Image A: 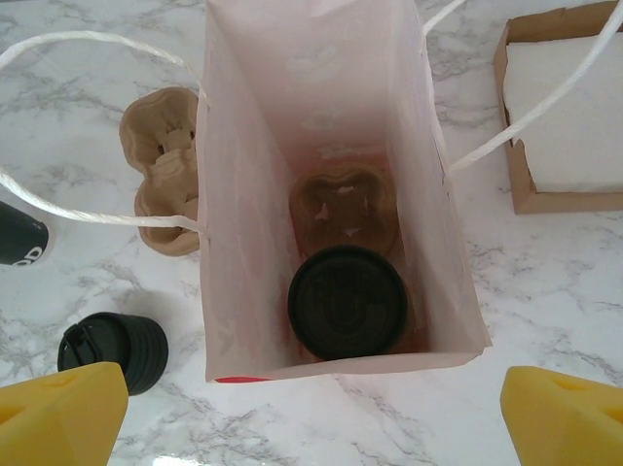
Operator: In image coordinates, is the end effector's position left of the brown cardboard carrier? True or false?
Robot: true
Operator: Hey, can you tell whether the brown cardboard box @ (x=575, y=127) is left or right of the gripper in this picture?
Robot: right
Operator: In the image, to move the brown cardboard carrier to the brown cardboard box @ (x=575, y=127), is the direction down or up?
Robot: up
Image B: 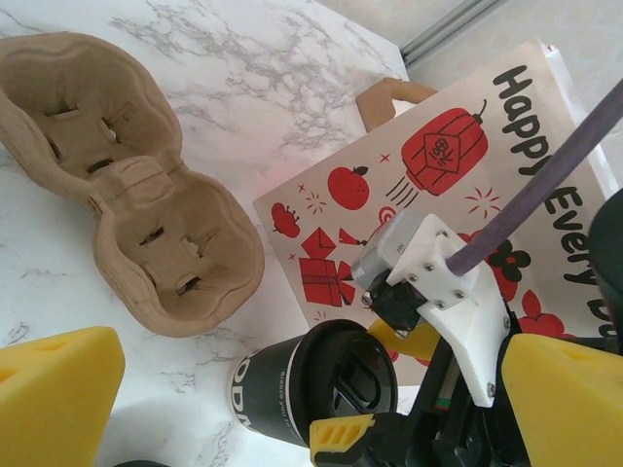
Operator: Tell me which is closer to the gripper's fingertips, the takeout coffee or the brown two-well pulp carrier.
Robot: the takeout coffee
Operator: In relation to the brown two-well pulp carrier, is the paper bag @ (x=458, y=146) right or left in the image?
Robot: right
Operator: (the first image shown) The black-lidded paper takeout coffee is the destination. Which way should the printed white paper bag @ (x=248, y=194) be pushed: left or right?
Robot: right
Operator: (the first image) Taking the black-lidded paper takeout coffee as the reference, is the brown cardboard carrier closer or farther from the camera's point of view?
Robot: farther
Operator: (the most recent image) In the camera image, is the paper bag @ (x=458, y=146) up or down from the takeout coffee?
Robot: up
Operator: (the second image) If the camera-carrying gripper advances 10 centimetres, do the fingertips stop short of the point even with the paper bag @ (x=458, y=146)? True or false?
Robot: true
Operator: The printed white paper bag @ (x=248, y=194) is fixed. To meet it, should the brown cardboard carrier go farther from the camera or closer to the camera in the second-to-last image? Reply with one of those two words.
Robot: closer
